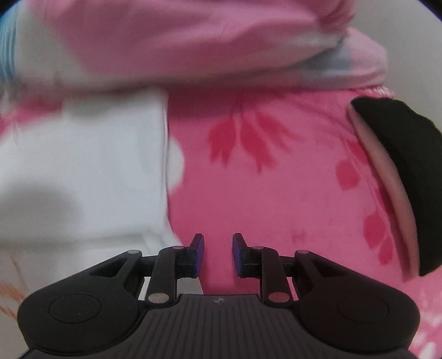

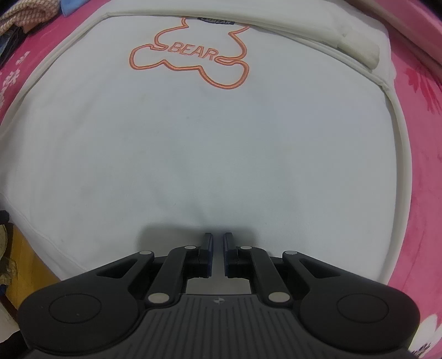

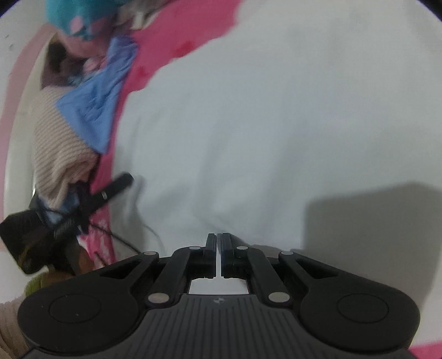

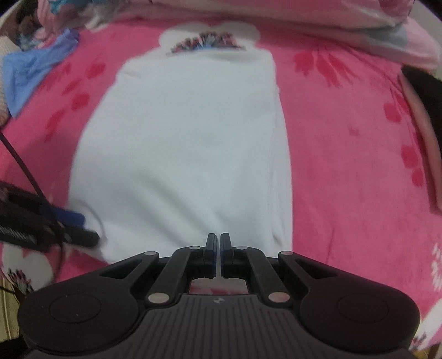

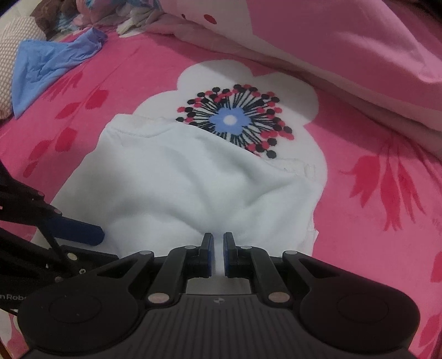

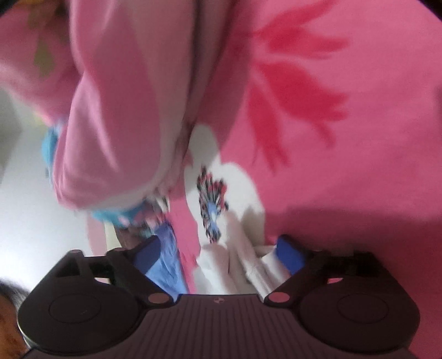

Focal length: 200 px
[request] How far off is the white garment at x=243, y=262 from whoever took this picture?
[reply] Approximately 14.9 cm
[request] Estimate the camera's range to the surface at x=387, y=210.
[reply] Approximately 6.4 cm
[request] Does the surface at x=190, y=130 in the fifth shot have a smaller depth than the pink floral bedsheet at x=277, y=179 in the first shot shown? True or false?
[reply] True
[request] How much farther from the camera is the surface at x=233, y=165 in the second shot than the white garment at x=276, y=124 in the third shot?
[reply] 2.4 cm
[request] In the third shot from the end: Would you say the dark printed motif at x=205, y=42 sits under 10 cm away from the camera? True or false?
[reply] False
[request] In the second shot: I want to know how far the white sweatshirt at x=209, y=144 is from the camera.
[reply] Approximately 16.9 cm
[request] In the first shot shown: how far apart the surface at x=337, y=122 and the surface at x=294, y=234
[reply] Approximately 21.6 cm
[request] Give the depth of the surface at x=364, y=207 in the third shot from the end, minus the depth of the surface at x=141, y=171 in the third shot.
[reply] -6.7 cm
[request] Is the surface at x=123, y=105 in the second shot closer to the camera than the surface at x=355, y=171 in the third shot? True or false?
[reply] False
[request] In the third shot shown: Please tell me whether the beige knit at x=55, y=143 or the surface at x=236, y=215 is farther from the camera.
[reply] The beige knit at x=55, y=143
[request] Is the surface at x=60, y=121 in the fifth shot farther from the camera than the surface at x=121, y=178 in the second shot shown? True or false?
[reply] True
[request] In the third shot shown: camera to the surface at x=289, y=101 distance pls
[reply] Approximately 13.6 cm
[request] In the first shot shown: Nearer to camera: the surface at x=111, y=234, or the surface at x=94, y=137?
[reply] The surface at x=111, y=234
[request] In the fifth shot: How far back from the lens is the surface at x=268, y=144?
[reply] Approximately 20.7 cm
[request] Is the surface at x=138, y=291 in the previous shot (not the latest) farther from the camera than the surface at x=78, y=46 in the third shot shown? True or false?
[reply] False
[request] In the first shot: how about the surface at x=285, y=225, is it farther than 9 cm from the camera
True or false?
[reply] True
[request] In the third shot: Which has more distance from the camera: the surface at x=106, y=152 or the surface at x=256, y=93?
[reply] The surface at x=106, y=152
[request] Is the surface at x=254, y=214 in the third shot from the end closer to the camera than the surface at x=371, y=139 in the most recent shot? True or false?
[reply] False
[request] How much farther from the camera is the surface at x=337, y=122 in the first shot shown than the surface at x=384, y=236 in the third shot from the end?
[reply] 10.5 cm
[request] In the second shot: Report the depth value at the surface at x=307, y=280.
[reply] Approximately 6.6 cm
